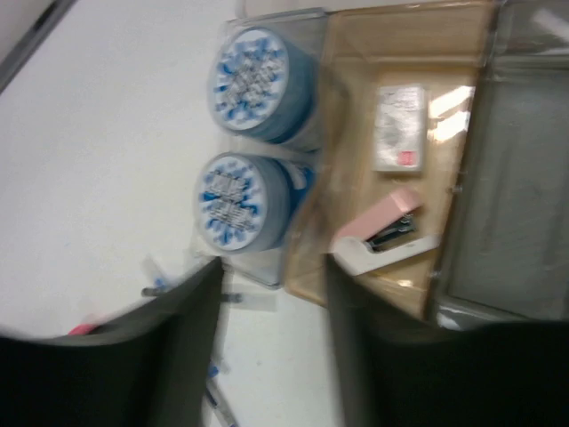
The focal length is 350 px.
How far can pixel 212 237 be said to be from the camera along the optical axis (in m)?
0.228

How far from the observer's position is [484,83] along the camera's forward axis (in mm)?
206

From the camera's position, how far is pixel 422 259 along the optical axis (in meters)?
0.228

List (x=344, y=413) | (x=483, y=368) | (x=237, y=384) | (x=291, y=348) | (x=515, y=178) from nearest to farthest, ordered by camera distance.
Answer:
(x=483, y=368)
(x=344, y=413)
(x=515, y=178)
(x=291, y=348)
(x=237, y=384)

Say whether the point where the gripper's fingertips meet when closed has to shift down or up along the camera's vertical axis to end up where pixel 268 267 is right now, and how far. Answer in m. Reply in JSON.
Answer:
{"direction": "down", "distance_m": 0.024}

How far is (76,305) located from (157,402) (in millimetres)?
470

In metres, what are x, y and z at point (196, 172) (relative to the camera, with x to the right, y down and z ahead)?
(-0.086, -0.042, 0.335)

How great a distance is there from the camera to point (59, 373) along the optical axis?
0.151 ft

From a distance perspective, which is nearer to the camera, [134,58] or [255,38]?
[255,38]

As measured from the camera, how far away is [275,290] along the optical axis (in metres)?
0.294

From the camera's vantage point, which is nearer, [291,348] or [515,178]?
[515,178]

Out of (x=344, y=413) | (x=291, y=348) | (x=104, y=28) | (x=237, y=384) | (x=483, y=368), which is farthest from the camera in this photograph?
(x=104, y=28)

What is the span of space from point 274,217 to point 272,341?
14.1 centimetres

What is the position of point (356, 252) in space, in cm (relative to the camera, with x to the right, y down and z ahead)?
(4.4, 2.3, 22.0)

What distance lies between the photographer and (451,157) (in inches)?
8.61

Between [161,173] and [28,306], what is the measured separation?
36.7cm

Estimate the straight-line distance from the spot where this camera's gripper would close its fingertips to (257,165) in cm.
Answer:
7.8

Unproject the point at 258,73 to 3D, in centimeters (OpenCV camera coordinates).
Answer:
(-1.6, -8.2, 20.1)

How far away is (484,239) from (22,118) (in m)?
0.615

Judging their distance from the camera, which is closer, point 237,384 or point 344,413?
point 344,413

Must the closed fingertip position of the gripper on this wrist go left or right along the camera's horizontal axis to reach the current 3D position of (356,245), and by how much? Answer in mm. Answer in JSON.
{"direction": "right", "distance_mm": 49}

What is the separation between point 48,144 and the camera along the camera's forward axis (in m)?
0.478

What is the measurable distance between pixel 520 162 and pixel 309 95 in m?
0.127

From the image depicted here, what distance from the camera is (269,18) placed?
8.00 inches

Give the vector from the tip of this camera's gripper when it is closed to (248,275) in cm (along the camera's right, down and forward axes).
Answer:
(-2.8, 3.2, 15.9)

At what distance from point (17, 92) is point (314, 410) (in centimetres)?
59.4

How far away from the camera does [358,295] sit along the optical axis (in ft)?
0.312
